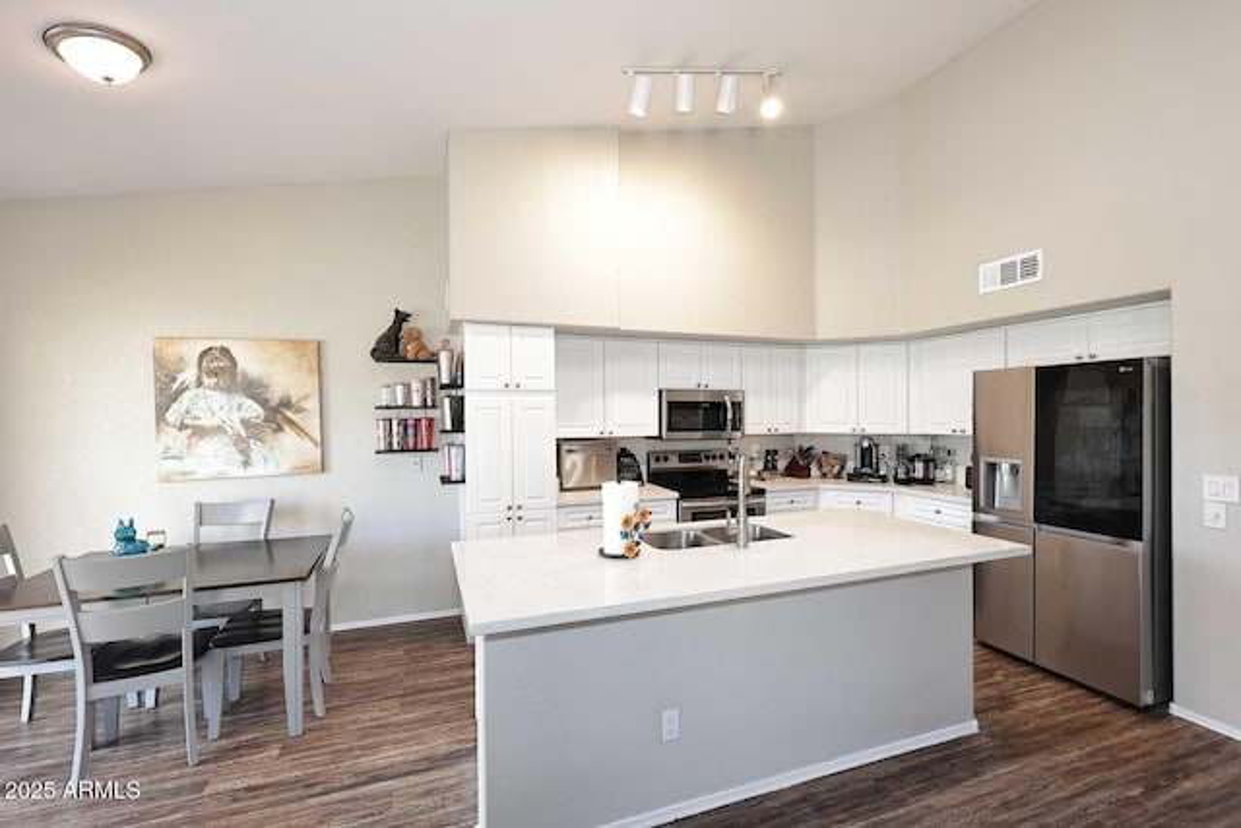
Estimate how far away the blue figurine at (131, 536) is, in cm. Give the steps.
Endpoints: (112, 547), (151, 547)
Physical size ~ 19.9 cm
Size in pixels = 151 - 112 = 39 px
Focal length ~ 580 px
Depth = focal length * physical size / size in pixels = 580 * 19.9 / 39 = 295.9 cm
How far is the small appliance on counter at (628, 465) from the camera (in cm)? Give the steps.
Endpoints: (626, 447), (626, 481)
Physical size ~ 28.1 cm
Size in pixels = 481 - 447 = 34 px
Depth = focal length * physical size / size in pixels = 580 * 28.1 / 34 = 479.4 cm
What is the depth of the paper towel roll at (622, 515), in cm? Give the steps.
Endpoints: (620, 482), (619, 557)
Physical size ~ 31.0 cm
Size in pixels = sqrt((620 - 619)**2 + (557 - 482)**2) = 75 px
Depth = focal length * physical size / size in pixels = 580 * 31.0 / 75 = 239.7 cm
